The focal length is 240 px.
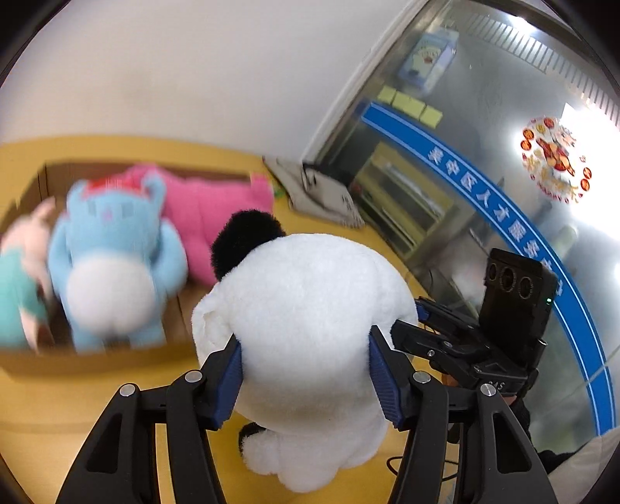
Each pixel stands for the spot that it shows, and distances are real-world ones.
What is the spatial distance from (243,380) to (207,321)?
1.51 inches

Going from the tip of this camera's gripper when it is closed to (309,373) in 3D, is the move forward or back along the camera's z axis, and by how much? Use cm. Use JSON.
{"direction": "back", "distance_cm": 2.8}

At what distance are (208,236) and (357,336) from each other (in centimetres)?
24.9

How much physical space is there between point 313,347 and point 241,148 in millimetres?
848

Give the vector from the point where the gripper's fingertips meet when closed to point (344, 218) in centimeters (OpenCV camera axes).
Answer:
(11.8, -18.1, 60.8)

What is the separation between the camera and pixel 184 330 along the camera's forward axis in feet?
0.86

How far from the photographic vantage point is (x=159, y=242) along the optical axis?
21.7 centimetres

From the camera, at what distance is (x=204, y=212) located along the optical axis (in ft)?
0.94

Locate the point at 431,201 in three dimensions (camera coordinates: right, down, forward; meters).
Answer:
(0.432, -0.223, 0.728)

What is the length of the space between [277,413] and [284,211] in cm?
54.5

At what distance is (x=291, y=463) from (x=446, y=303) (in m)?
0.78

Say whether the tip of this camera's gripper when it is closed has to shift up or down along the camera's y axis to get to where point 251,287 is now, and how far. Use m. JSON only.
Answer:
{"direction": "up", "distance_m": 0.024}

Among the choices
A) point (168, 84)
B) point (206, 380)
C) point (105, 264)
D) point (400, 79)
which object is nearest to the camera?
point (206, 380)

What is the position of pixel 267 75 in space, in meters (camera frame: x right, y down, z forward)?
(-0.127, -0.617, 0.584)

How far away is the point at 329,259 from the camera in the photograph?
0.407 ft

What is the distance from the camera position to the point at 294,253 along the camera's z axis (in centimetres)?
12.6

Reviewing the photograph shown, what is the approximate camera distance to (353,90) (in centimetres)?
76.5

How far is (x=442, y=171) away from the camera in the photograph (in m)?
0.67

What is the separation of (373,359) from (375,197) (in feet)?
2.87

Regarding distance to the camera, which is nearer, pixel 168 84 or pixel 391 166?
pixel 168 84

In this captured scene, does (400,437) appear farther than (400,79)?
No

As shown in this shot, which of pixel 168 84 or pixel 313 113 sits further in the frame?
pixel 313 113

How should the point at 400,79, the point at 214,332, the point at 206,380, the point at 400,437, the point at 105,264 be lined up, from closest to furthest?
1. the point at 206,380
2. the point at 214,332
3. the point at 105,264
4. the point at 400,437
5. the point at 400,79

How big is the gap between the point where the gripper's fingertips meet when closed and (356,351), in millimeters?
34

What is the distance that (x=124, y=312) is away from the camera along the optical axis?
0.16m

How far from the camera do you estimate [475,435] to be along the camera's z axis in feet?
0.15

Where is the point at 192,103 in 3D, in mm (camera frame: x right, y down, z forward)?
(-347, -491, 538)
